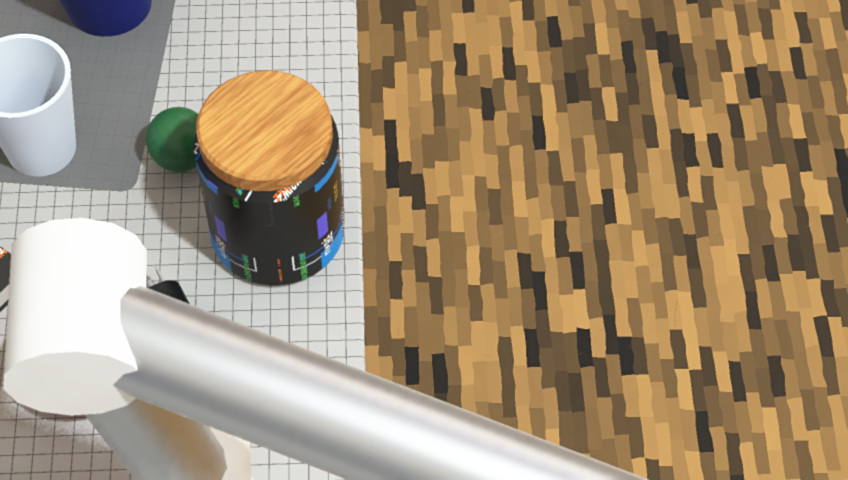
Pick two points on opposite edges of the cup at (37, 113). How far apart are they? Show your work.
True span ≈ 9.3 cm
Opposite edges: (37, 175), (38, 36)
Span in the image = √((38 − 37)² + (175 − 36)²) = 139 px
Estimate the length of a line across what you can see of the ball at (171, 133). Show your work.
True span ≈ 4.1 cm
Opposite edges: (170, 170), (173, 107)
Span in the image = √((173 − 170)² + (170 − 107)²) = 63 px
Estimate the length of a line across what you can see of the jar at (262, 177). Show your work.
True span ≈ 8.3 cm
Opposite edges: (200, 182), (340, 172)
Span in the image = √((340 − 200)² + (182 − 172)²) = 140 px
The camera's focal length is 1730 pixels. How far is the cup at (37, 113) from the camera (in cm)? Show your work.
Distance = focal length × true span / span in the image = 1730 × 9.3 / 139 = 115.7 cm
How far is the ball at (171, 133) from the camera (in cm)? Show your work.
Distance = focal length × true span / span in the image = 1730 × 4.1 / 63 = 112.6 cm
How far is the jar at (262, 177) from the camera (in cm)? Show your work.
Distance = focal length × true span / span in the image = 1730 × 8.3 / 140 = 102.6 cm
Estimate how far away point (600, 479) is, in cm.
73.5
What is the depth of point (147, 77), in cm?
118.4
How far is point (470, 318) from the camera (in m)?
2.030
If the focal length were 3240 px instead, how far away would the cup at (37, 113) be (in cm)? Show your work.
Distance = focal length × true span / span in the image = 3240 × 9.3 / 139 = 216.8 cm
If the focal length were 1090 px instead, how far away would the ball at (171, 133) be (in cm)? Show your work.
Distance = focal length × true span / span in the image = 1090 × 4.1 / 63 = 70.9 cm
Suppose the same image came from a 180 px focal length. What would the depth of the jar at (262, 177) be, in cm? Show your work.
Distance = focal length × true span / span in the image = 180 × 8.3 / 140 = 10.7 cm
